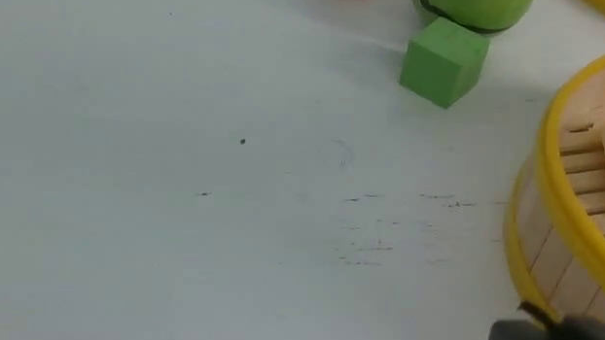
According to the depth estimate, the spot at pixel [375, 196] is 47.2 centimetres from the camera.
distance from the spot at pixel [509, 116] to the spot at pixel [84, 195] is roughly 25.4 centimetres
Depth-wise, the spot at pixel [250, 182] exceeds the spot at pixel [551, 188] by 6.4 centimetres.
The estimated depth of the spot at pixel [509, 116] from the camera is 53.5 centimetres.
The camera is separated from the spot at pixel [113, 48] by 53.6 centimetres.
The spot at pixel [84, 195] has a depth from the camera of 44.6 centimetres.
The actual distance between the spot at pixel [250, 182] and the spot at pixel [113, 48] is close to 13.9 centimetres.
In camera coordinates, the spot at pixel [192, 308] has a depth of 40.5 centimetres.
